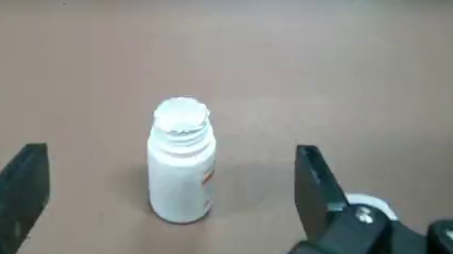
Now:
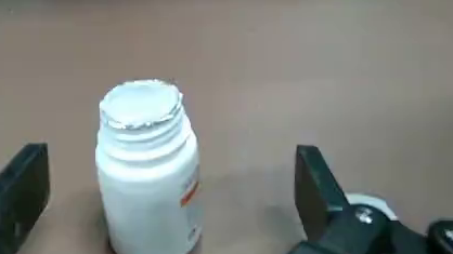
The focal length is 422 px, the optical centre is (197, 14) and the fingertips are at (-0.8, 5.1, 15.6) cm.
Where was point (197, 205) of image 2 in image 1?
[212, 184]
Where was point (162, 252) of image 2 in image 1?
[184, 213]
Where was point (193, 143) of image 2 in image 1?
[213, 145]
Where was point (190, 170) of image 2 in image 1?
[209, 163]
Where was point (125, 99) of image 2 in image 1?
[171, 111]
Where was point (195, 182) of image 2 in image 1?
[212, 170]
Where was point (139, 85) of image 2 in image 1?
[180, 101]
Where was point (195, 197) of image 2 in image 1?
[212, 179]
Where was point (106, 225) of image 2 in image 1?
[148, 190]
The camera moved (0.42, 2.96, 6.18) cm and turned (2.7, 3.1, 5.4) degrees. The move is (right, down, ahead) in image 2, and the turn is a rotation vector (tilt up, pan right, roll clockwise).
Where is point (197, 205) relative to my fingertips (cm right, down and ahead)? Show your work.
Match in image 1: (212, 184)
Lens distortion: small
With the camera's turn undone = (212, 184) rotated by (-2.7, -3.1, -5.4) degrees = (206, 206)
Parallax in x = 206 - 197 = 9 px, too small to triangulate
Depth by eye ≈ 14.5 cm
Right of the camera = (x - centre x) · depth / focal length = (197 - 197) · 14.5 / 422 = 0.0 cm
Down from the camera = (y - centre y) · depth / focal length = (205 - 14) · 14.5 / 422 = 6.6 cm
Offset = (right, down, depth) - fingertips = (0.0, 6.6, 14.5) - (-0.8, 5.1, 15.6) = (0.8, 1.5, -1.1) cm
Would closing now pinch that exact spot? maybe
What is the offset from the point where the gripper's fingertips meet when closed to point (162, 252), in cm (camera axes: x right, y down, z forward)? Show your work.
Match in image 1: (184, 213)
Lens distortion: small
With the camera's turn undone = (184, 213) rotated by (-2.7, -3.1, -5.4) degrees = (181, 240)
Parallax in x = 181 - 162 = 19 px
Pixels from centre = 181 - 197 = -16 px
Depth = (focal length · move right - pixels from centre · move ahead) / parallax = (422 · 0.42 - (-16) · 6.18) / 19 = (177.24 - (-98.88)) / 19 = 276.12 / 19 = 14.5 cm
Right of the camera = (x - centre x) · depth / focal length = (162 - 197) · 14.5 / 422 = -1.2 cm
Down from the camera = (y - centre y) · depth / focal length = (252 - 14) · 14.5 / 422 = 8.2 cm
Offset = (right, down, depth) - fingertips = (-1.2, 8.2, 14.5) - (-0.8, 5.1, 15.6) = (-0.4, 3.1, -1.1) cm
Would closing now pinch that exact spot? no
